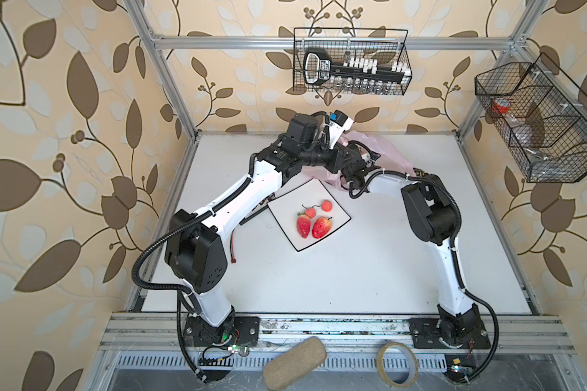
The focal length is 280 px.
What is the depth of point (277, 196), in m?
1.025
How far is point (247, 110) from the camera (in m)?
1.180
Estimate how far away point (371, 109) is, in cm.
117.5
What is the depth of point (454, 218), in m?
0.611
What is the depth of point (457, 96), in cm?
111.2
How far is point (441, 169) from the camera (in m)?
1.096
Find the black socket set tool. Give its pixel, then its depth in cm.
(319, 68), 85.9 cm
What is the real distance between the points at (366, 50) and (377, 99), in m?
0.240
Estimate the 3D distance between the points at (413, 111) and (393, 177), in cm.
57.1
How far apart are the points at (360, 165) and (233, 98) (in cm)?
59.1
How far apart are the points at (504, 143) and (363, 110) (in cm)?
53.2
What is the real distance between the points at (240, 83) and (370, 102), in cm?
51.5
